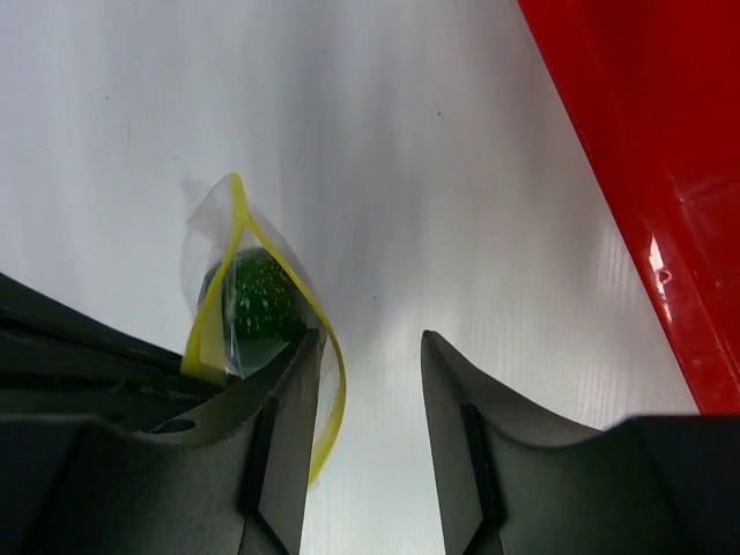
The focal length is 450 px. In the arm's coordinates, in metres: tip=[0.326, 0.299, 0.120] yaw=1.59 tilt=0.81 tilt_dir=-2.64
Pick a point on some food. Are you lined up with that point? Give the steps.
Food: at (260, 303)
Where the gripper would land if lowered straight down: (459, 287)
Error right in the picture ≈ -0.025 m
Error up in the picture ≈ 0.015 m (measured in the arm's xy plane; from this camera angle, the point appears below the landing spot)
Picture right, in the arm's axes = (cos(yaw), sin(yaw)) = (cos(1.59), sin(1.59)) = (-0.019, 1.000)
Picture up, in the arm's axes = (-sin(yaw), cos(yaw)) = (-1.000, -0.019)
Move = error right × picture right + error up × picture up = -0.025 × (-0.019, 1.000) + 0.015 × (-1.000, -0.019) = (-0.015, -0.025) m
Target = tip + move = (0.326, 0.299) + (-0.015, -0.025) = (0.311, 0.274) m
Distance to move = √((-0.015)² + (-0.025)²) = 0.029 m
Lined up (within 0.02 m)? 0.029 ≥ 0.02, so no
